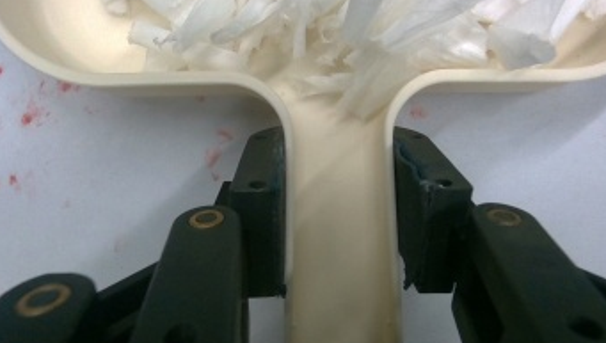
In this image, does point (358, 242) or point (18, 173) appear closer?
point (358, 242)

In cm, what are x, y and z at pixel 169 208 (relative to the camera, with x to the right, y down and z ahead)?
(-4.0, 1.1, 11.7)

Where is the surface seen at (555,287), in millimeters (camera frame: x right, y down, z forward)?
(34, 16, 50)

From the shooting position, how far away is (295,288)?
0.312 ft

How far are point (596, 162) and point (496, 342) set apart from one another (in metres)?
0.08

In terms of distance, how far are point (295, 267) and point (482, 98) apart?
0.07 meters

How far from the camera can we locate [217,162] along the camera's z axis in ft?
0.38

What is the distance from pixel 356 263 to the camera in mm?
96

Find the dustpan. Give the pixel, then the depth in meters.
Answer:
[338, 265], 0.096 meters

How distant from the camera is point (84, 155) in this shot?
0.390 ft

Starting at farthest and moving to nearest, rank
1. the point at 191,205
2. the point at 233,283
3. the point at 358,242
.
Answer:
the point at 191,205, the point at 358,242, the point at 233,283

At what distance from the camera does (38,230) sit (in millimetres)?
120

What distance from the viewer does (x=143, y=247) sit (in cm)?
11.7

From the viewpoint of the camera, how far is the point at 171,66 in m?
0.10

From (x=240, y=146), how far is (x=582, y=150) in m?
0.10

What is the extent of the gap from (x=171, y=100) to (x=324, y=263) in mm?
67

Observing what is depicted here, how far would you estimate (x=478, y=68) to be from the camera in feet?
0.31

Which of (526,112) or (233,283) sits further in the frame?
(526,112)
